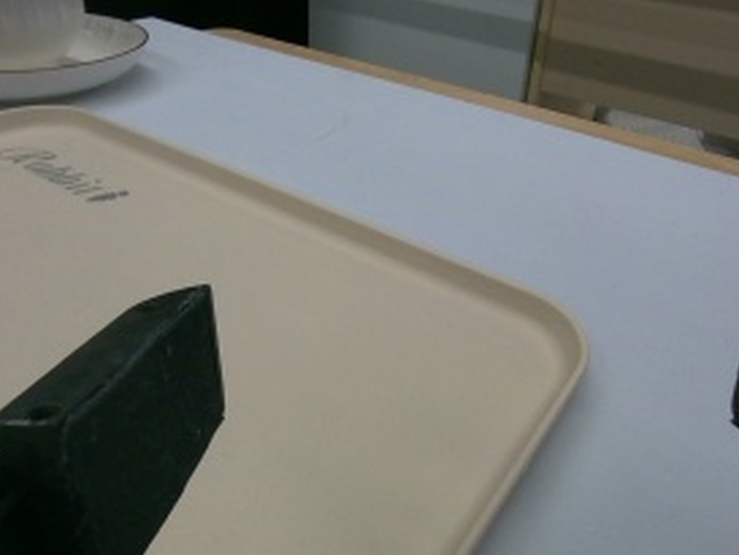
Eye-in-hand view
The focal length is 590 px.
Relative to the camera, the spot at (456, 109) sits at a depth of 453 millimeters.
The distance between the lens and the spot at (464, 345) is 223 millimeters.
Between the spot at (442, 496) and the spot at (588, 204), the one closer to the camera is the spot at (442, 496).
